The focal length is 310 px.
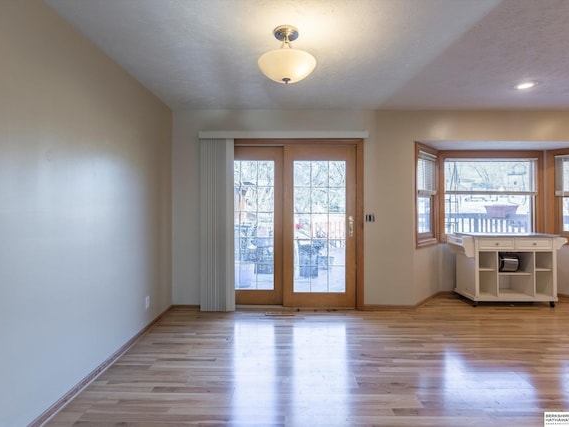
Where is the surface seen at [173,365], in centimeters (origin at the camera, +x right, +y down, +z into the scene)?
(-87, 119, 240)

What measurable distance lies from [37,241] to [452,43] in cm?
297

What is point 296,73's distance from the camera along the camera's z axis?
1.92 metres

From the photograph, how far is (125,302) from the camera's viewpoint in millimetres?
2670

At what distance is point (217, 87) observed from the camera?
2991 millimetres

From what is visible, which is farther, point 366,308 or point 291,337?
point 366,308

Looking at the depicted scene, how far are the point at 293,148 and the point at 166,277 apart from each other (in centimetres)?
214

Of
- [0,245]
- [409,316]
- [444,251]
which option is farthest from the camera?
[444,251]

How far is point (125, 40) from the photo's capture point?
2.15 m

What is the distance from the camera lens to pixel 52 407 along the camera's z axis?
1.84 meters

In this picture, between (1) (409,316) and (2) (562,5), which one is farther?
(1) (409,316)

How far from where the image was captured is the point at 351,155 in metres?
3.76

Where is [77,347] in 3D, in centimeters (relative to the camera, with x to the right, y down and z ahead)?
(-140, 90, 206)

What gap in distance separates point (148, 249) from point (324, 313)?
2077 mm

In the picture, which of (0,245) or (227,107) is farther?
(227,107)

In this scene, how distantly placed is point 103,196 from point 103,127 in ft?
1.74

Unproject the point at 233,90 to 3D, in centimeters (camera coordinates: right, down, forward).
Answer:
(-51, -123, 307)

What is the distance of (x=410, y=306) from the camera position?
3704 mm

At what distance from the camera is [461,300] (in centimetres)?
407

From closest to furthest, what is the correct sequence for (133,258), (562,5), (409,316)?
(562,5) → (133,258) → (409,316)

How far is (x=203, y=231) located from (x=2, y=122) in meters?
2.28

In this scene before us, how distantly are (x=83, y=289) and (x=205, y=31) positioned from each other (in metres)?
1.94

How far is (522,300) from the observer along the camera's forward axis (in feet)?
12.4
